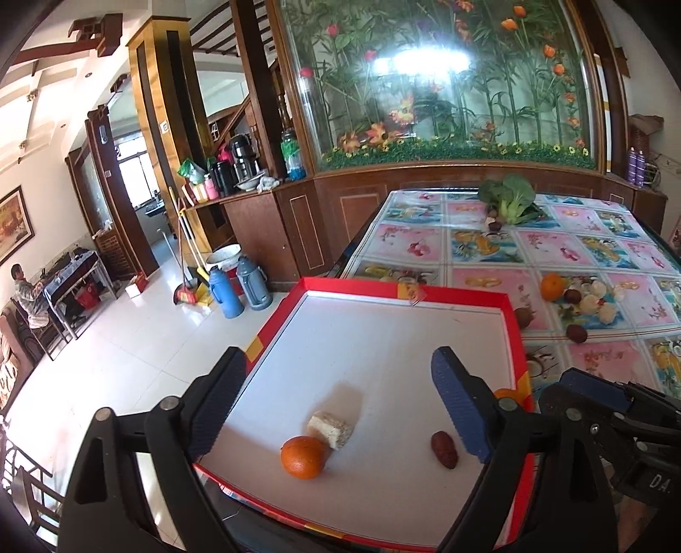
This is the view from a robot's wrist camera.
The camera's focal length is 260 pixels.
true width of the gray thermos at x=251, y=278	163mm
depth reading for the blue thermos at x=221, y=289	1498mm
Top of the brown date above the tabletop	22mm
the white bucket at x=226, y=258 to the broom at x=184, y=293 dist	576mm
